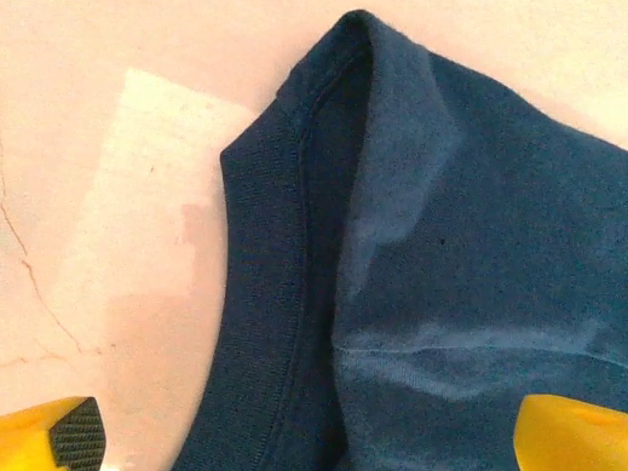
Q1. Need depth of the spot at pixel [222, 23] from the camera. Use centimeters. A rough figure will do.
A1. 14 centimeters

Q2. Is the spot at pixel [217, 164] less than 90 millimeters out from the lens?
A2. no

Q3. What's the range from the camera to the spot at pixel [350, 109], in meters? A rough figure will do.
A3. 0.14 meters

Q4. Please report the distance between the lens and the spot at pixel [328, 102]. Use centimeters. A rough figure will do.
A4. 14 centimeters

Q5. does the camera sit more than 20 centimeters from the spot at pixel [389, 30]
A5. no

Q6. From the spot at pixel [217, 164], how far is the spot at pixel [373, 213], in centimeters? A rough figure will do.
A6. 5 centimeters

